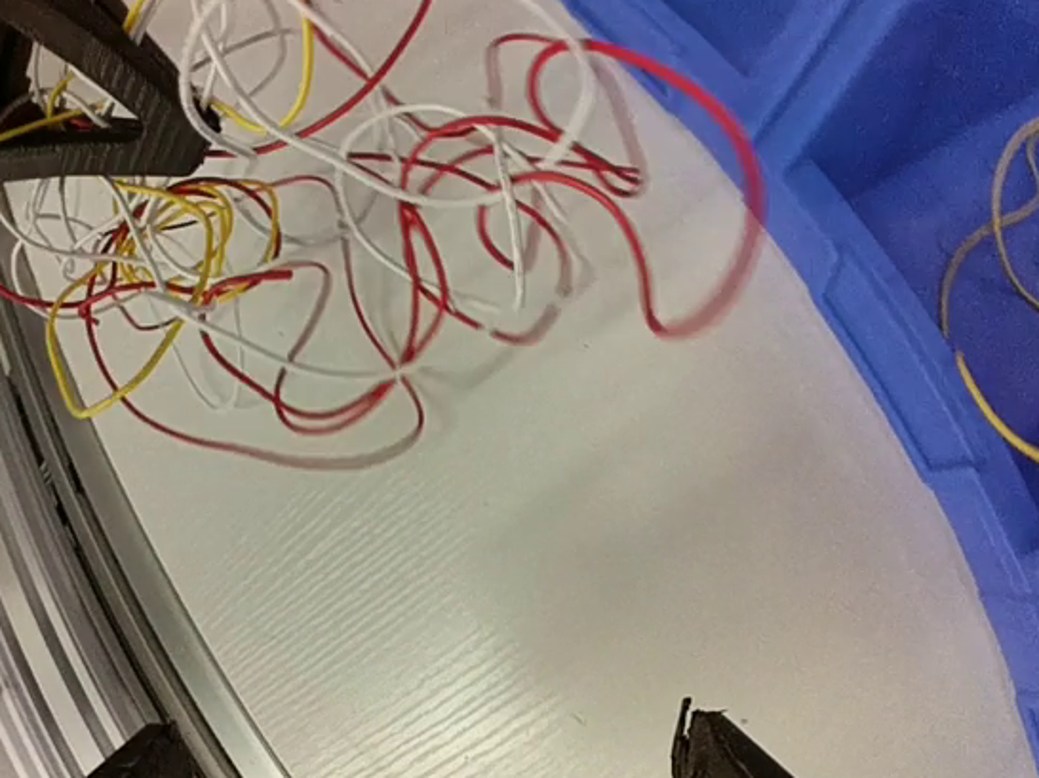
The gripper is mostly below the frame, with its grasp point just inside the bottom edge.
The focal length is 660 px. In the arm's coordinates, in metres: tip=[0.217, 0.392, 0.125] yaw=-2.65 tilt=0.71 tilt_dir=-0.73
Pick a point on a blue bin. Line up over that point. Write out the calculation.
Blue bin: pixel (880, 88)
Where the gripper would land: (538, 652)
Error right in the image ≈ 0.121 m
Error up in the image ≈ 0.153 m
Image right, in the arm's axes = (cos(yaw), sin(yaw)) = (cos(-2.65), sin(-2.65)) = (-0.882, -0.472)
Image up, in the arm's axes = (-sin(yaw), cos(yaw)) = (0.472, -0.882)
Move = error right * image right + error up * image up = 0.121 * (-0.882, -0.472) + 0.153 * (0.472, -0.882) = (-0.035, -0.192) m
New position = tip + move = (0.217, 0.392) + (-0.035, -0.192) = (0.182, 0.200) m
Length of the move = sqrt((-0.035)^2 + (-0.192)^2) = 0.195 m
Already lined up (within 0.02 m)? 0.195 >= 0.02, so no
